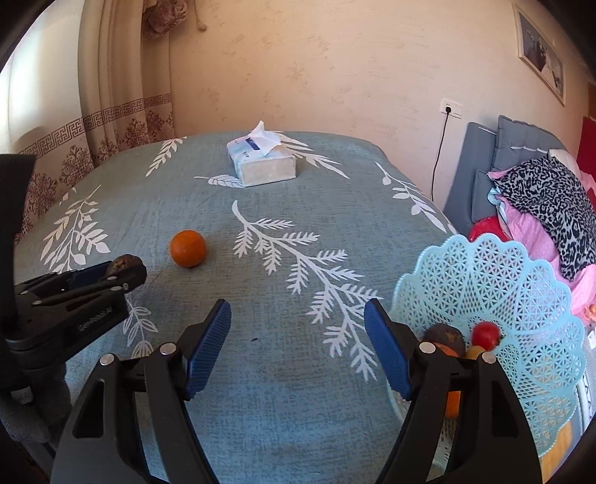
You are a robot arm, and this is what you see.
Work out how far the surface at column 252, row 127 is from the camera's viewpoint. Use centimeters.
about 103.6cm
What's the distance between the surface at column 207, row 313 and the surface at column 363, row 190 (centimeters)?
about 29.4cm
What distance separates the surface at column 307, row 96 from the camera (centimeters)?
about 95.2cm
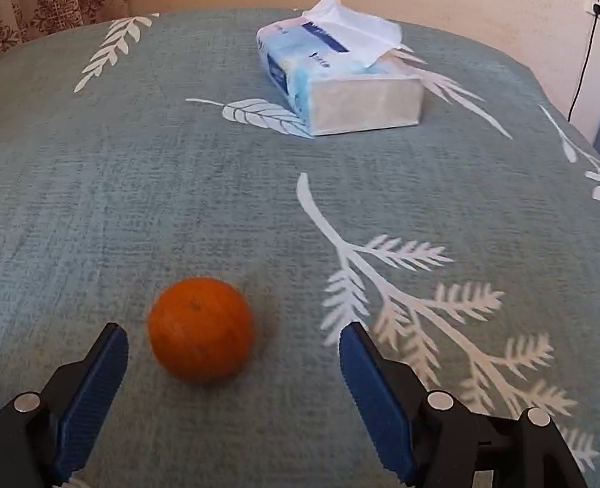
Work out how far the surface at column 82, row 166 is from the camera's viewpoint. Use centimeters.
about 21.0cm
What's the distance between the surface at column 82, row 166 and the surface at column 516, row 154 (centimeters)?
about 32.6cm
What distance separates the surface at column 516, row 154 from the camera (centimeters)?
about 25.4cm
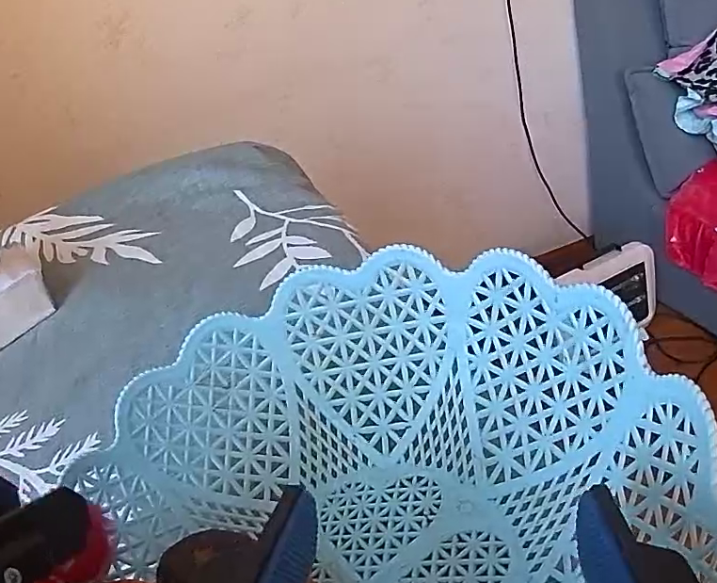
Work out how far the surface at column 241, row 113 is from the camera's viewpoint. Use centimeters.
about 119.9cm
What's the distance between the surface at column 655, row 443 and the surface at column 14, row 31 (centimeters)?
about 129.0cm
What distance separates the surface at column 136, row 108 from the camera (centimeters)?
about 111.8cm
